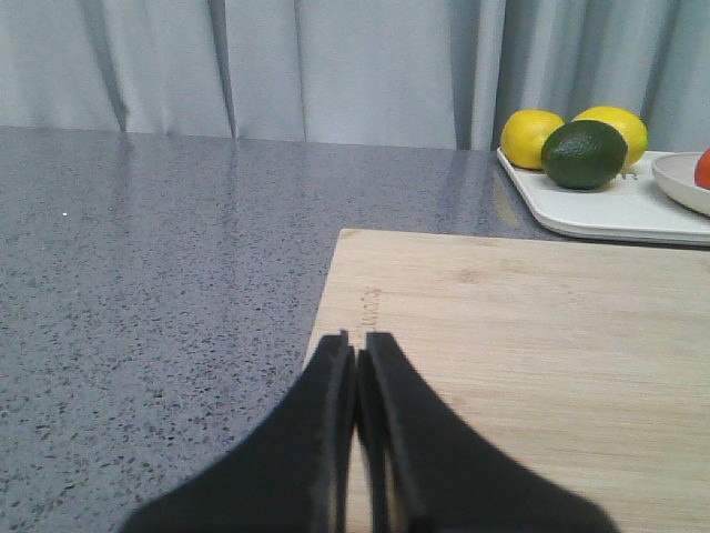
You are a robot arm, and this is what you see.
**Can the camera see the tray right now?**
Yes.

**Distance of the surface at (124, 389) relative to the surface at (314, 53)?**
51.5 cm.

